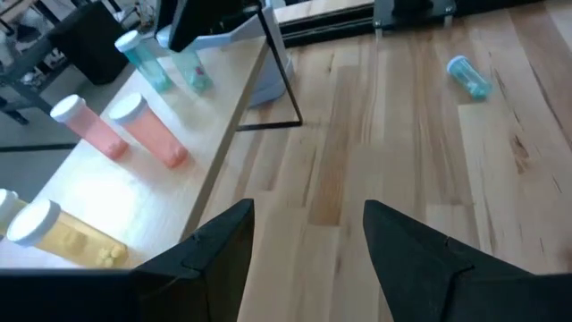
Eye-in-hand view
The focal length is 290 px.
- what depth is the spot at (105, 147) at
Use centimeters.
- About 26.9 centimeters.
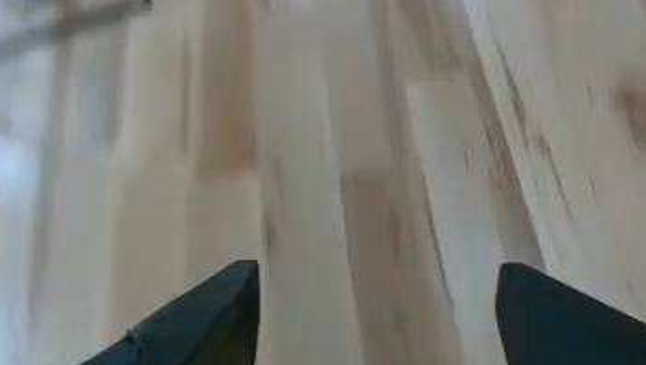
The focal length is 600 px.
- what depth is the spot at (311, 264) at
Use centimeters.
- About 29.6 centimeters.
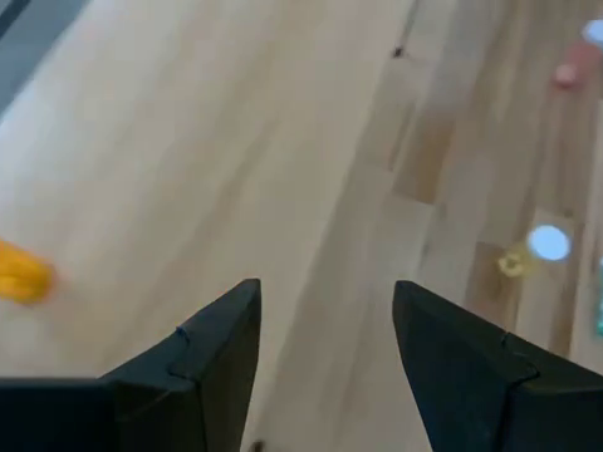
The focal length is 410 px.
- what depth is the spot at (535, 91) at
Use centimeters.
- About 41.4 centimeters.
